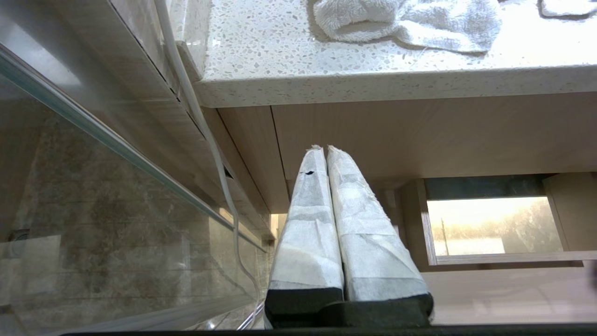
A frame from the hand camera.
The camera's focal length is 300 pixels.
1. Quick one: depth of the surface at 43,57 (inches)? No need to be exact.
The depth is 6 in.
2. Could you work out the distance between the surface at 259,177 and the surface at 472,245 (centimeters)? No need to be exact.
Around 83 cm, point to point.
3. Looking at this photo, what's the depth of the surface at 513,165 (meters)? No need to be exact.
Somewhere near 0.54 m.
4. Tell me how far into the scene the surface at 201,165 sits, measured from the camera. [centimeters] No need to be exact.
It's roughly 35 cm from the lens.
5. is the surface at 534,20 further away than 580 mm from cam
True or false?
false
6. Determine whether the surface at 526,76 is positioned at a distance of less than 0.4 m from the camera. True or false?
true
